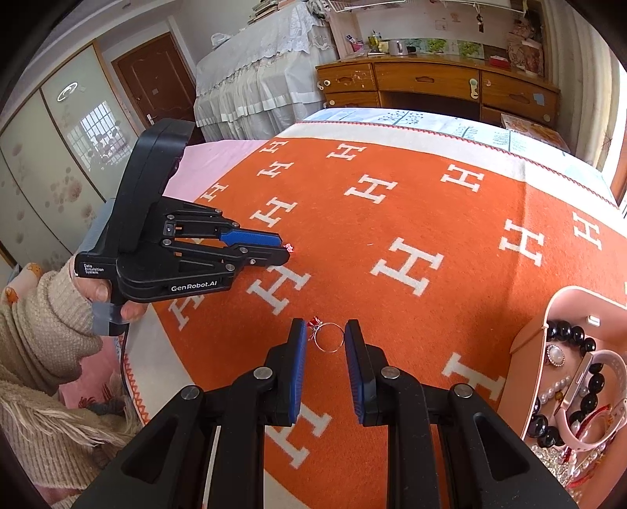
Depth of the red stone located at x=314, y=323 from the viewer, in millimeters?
179 millimeters
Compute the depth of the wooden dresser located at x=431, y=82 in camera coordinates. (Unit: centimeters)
71.4 centimeters
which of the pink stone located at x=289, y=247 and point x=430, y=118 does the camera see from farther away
point x=430, y=118
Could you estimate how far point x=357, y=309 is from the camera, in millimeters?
176 millimeters
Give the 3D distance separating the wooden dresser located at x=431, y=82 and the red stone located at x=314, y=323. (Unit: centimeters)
110.0 centimeters
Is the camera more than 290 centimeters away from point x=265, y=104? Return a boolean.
false
